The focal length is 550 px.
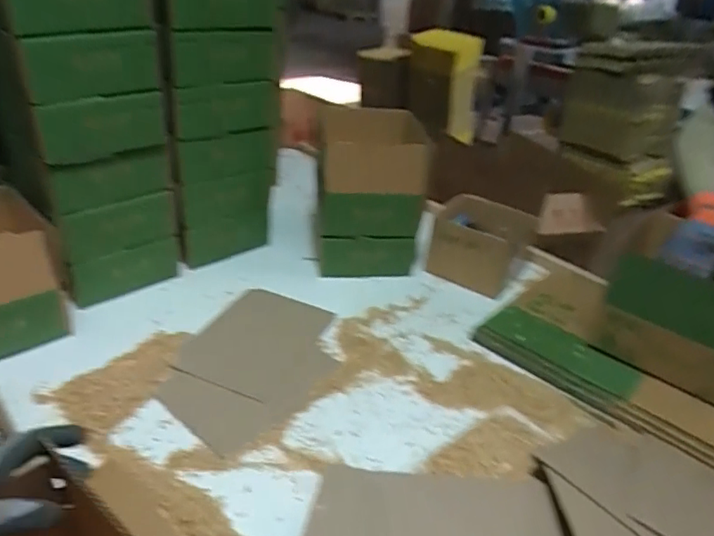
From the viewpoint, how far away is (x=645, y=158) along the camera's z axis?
172.6 centimetres

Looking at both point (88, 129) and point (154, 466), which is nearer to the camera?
point (154, 466)

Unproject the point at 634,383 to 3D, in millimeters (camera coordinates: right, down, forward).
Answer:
(421, 175, 832)

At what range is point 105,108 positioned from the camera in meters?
0.780

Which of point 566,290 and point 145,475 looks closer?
point 145,475

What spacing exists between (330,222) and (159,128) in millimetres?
332

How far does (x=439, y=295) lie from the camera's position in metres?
1.038

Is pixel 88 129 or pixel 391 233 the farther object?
pixel 391 233

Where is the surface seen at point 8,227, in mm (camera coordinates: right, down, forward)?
(-538, -62, 847)

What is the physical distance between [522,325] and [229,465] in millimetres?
514

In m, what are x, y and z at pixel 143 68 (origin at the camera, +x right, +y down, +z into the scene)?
(-0.297, -0.278, 0.764)

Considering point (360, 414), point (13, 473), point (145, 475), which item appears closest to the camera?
point (13, 473)

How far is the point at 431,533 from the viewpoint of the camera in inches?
21.65

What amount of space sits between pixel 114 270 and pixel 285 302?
11.74 inches

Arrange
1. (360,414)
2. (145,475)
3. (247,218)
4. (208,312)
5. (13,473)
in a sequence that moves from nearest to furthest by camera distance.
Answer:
(13,473) < (145,475) < (360,414) < (208,312) < (247,218)

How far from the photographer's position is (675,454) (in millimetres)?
751

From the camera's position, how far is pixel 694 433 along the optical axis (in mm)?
770

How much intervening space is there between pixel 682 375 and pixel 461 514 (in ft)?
1.454

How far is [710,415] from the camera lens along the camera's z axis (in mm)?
765

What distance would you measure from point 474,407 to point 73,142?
701mm

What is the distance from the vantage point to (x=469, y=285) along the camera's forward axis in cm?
107.4

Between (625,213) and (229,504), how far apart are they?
1.621 metres

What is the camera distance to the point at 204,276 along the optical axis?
1045 millimetres
